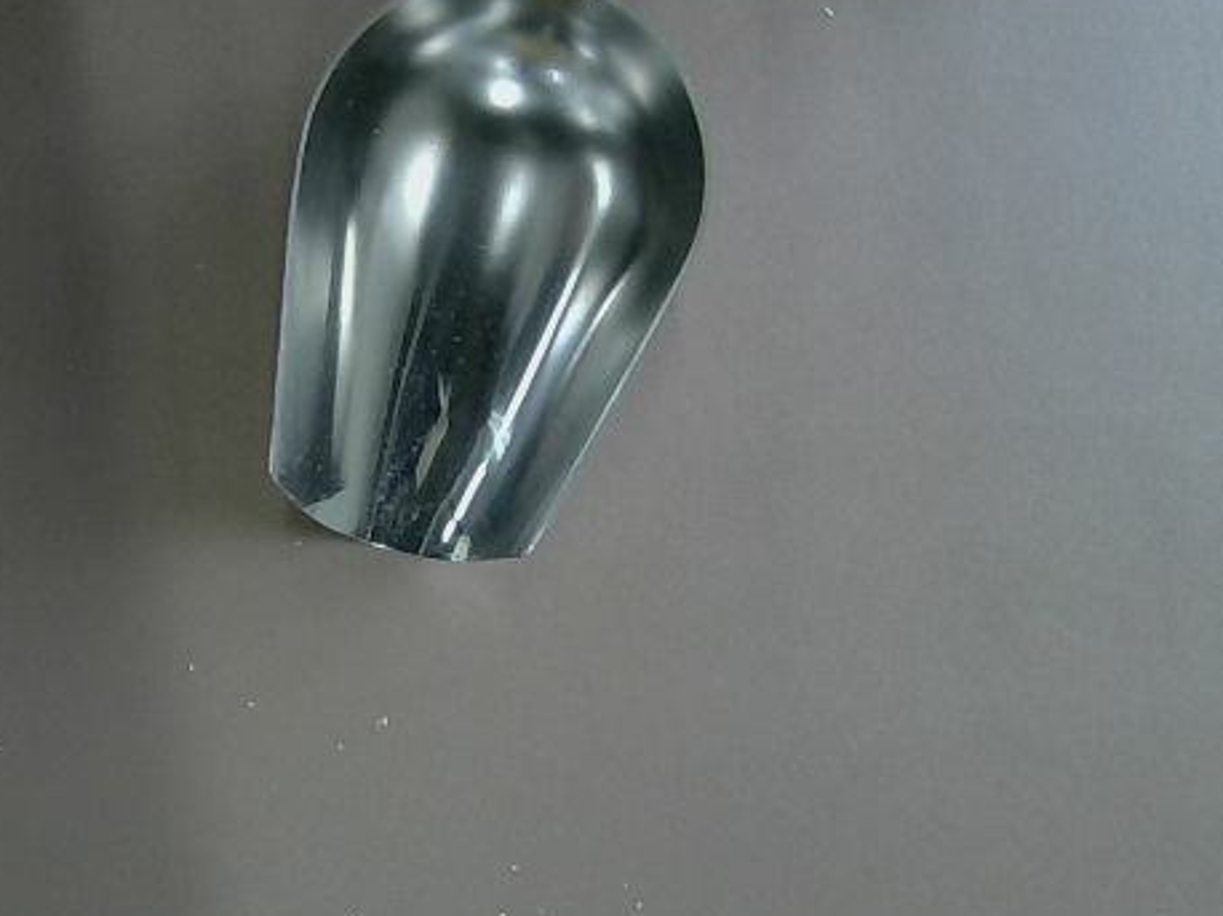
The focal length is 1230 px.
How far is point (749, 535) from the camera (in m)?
0.339
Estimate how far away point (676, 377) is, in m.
0.336
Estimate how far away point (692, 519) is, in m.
0.338
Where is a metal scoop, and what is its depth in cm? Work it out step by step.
Position in the image: (500, 182)
Edges: (305, 140), (701, 199)
Apparent span = √((701 - 305)² + (199 - 140)²) = 400 px
Real span ≈ 9.4 cm
Depth = focal length · real span / apparent span = 1230 · 9.4 / 400 = 28.9 cm
